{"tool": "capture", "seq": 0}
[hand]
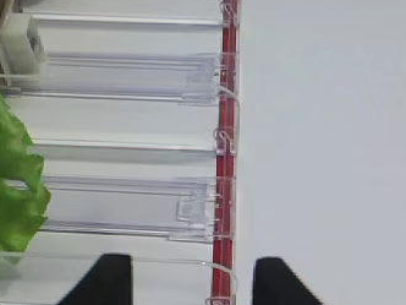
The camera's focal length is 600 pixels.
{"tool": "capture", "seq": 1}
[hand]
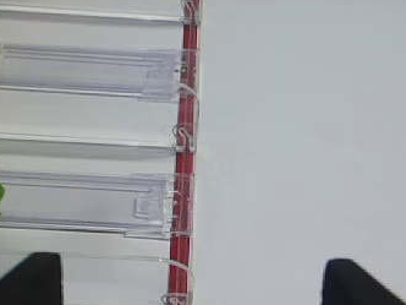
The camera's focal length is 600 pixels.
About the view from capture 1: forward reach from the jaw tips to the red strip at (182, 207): 198 millimeters.
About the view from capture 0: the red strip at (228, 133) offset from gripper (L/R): 19 millimeters right.
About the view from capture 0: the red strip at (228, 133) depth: 370 millimeters.
